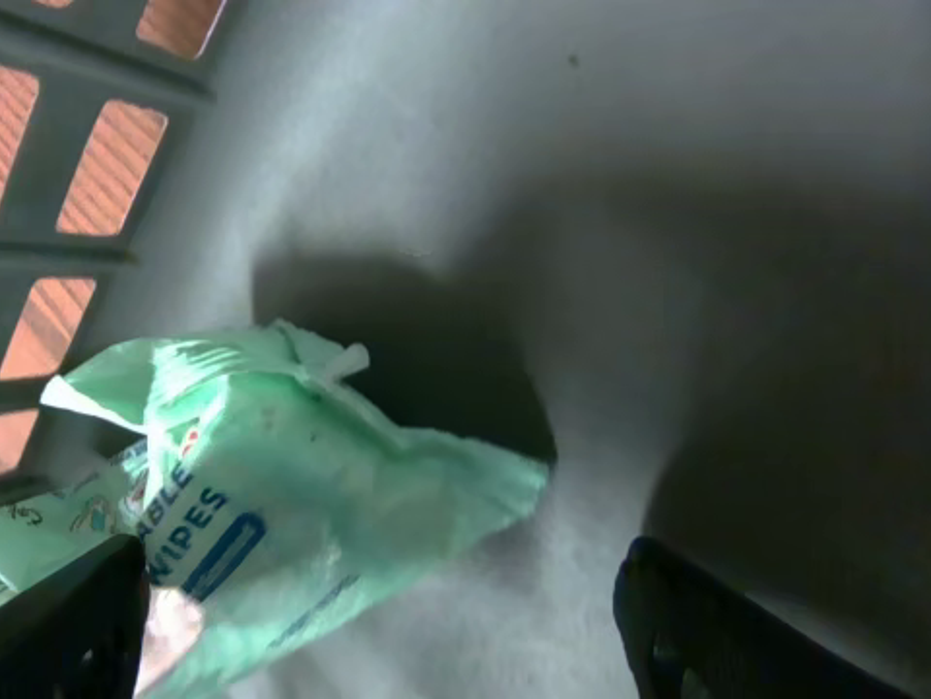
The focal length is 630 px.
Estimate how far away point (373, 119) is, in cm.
11.0
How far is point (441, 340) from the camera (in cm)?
10.9
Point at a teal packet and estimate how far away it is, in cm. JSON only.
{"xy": [315, 503], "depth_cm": 9.4}
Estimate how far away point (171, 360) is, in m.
0.10
